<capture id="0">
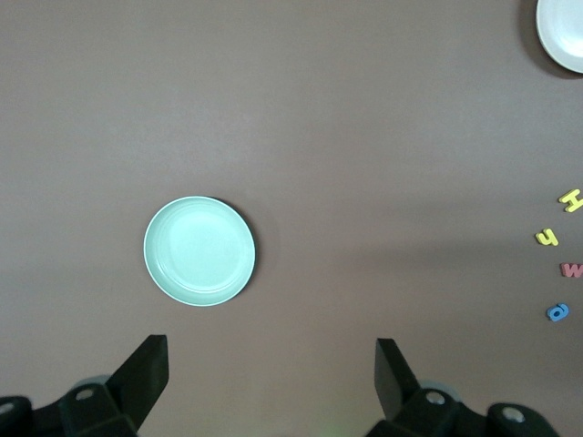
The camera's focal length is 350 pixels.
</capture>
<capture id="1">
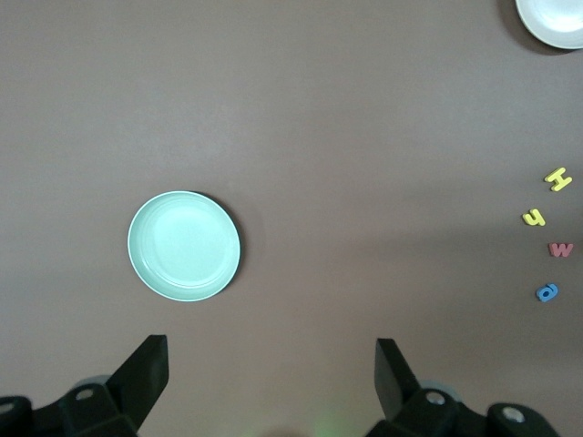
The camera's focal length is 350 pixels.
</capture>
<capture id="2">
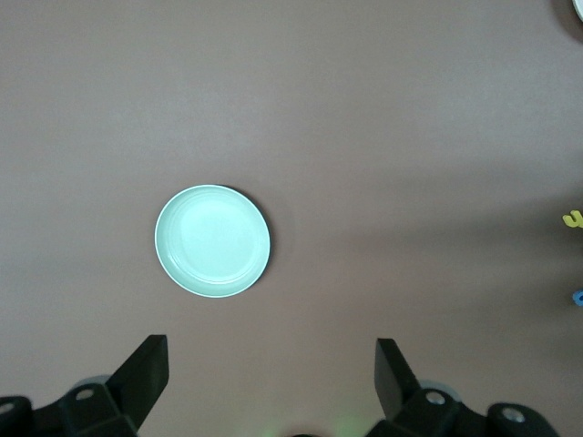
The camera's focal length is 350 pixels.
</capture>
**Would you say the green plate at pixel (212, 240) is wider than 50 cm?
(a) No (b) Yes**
(a) No

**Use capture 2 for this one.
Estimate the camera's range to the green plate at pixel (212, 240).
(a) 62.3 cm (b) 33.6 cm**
(a) 62.3 cm

